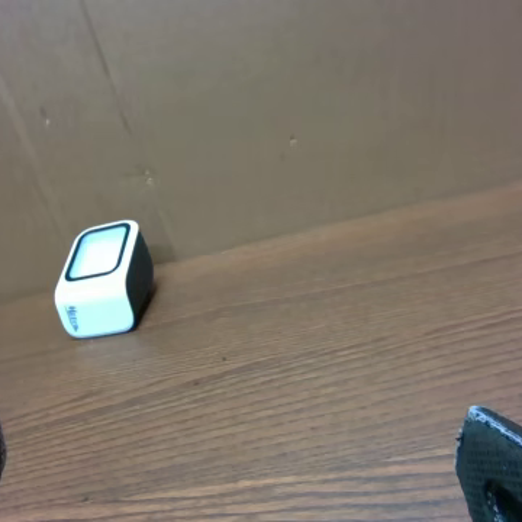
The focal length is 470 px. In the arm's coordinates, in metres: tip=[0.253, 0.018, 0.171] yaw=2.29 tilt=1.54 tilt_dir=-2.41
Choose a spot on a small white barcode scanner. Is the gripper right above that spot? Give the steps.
Small white barcode scanner: pixel (105, 287)
Going straight down, the gripper lands: below the picture
Gap right in the picture: about -0.181 m
Gap up in the picture: about 0.367 m
Picture right, in the arm's axes = (cos(yaw), sin(yaw)) = (cos(2.29), sin(2.29)) = (-0.659, 0.752)
Picture up, in the arm's axes = (-sin(yaw), cos(yaw)) = (-0.752, -0.659)
Move = gap right * picture right + gap up * picture up = -0.181 * (-0.659, 0.752) + 0.367 * (-0.752, -0.659) = (-0.157, -0.378) m
Target = tip + move = (0.253, 0.018) + (-0.157, -0.378) = (0.096, -0.360) m
Distance to move = sqrt((-0.157)^2 + (-0.378)^2) = 0.409 m
Lined up (within 0.02 m)? 0.409 >= 0.02, so no
